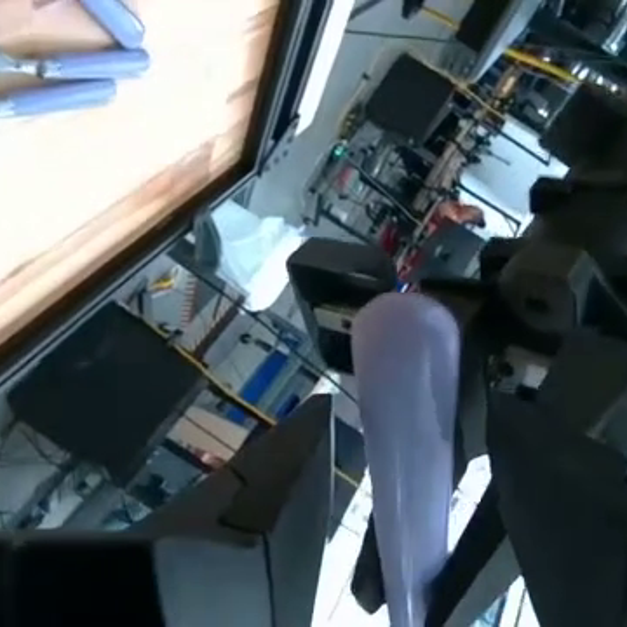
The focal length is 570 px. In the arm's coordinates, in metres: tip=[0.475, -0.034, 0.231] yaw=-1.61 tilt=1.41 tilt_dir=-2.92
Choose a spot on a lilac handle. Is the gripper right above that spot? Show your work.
Lilac handle: pixel (408, 401)
Spot straight below the gripper: left of the picture
Offset right in the picture ≈ 0.003 m
Offset up in the picture ≈ 0.012 m
Picture right, in the arm's axes = (cos(yaw), sin(yaw)) = (cos(-1.61), sin(-1.61)) = (-0.039, -0.999)
Picture up, in the arm's axes = (-sin(yaw), cos(yaw)) = (0.999, -0.039)
Move = offset right * picture right + offset up * picture up = 0.003 * (-0.039, -0.999) + 0.012 * (0.999, -0.039) = (0.012, -0.003) m
Target = tip + move = (0.475, -0.034) + (0.012, -0.003) = (0.487, -0.037) m
Distance to move = sqrt(0.012^2 + (-0.003)^2) = 0.012 m
Lined up (within 0.02 m)? 0.012 < 0.02, so yes
